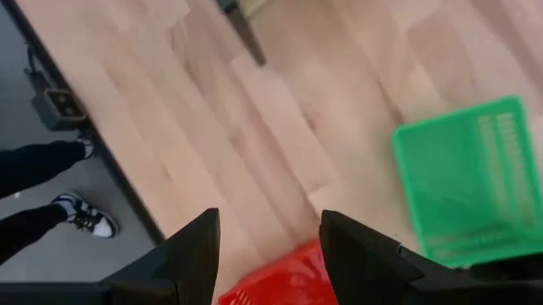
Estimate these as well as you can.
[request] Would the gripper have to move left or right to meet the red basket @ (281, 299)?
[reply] Right.
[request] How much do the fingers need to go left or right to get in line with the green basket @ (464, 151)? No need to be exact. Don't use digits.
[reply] Right by two hundred thirty-eight millimetres.
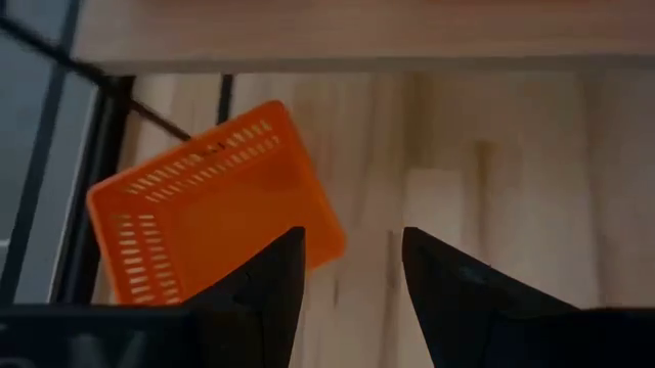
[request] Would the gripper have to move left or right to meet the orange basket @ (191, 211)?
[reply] Left.
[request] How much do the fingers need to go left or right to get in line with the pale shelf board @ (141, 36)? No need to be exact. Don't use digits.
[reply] Left by ninety-one millimetres.
